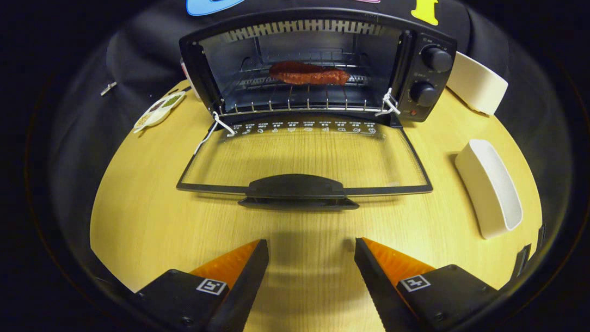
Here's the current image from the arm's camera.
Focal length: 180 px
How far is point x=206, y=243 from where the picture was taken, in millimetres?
176 millimetres
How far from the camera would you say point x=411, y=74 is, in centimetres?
15.2 centimetres
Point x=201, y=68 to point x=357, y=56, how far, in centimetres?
30.7 centimetres
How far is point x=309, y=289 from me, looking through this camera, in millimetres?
134 millimetres
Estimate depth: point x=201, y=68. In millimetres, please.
182 millimetres
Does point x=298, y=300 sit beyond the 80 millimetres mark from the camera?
yes
